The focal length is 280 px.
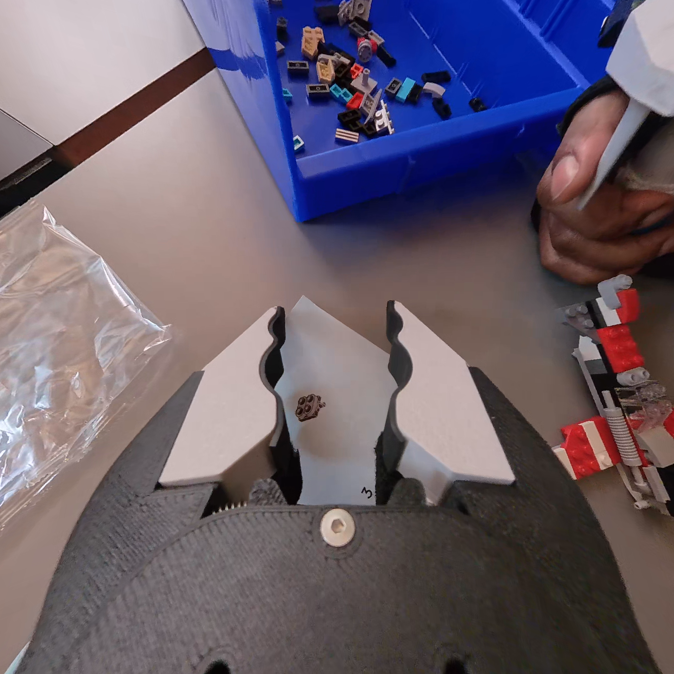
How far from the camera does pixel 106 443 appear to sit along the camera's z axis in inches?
5.15

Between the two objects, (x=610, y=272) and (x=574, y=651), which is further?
(x=610, y=272)

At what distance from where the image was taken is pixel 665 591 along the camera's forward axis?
5.59 inches

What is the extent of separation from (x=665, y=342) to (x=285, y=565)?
0.268 m

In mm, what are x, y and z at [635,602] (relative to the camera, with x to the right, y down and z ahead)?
(147, 130, 139)

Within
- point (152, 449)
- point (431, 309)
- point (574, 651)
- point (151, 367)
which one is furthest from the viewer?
point (431, 309)

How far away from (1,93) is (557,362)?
38.8cm

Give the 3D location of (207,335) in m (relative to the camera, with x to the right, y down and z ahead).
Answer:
(-0.070, -0.001, 0.152)

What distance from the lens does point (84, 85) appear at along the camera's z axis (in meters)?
0.190

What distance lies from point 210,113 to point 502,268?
227 millimetres

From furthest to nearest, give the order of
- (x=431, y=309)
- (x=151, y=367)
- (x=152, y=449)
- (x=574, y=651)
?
(x=431, y=309), (x=151, y=367), (x=152, y=449), (x=574, y=651)

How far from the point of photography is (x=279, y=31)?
22.0cm

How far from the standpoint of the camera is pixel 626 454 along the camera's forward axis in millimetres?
145

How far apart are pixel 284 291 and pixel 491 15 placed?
25.0 centimetres

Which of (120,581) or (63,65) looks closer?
(120,581)

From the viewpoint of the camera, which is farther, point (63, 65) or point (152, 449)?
point (63, 65)

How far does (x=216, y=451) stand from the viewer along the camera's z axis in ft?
0.221

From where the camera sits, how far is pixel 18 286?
14.3cm

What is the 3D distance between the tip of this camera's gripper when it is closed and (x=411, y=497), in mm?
108

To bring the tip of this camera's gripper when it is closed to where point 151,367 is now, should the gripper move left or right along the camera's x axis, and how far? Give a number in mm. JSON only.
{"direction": "left", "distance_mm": 94}

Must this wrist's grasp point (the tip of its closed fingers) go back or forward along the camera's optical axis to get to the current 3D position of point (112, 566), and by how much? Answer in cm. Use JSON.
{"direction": "back", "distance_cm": 10.3}

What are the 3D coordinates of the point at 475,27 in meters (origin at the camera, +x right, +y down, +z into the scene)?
(0.104, -0.233, 0.213)

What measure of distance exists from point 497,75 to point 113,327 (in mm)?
310

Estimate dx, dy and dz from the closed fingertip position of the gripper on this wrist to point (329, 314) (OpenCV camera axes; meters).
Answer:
(-0.005, 0.003, 0.011)

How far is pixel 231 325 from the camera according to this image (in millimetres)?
155

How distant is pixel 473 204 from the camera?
202 mm

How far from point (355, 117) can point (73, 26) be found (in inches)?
8.44
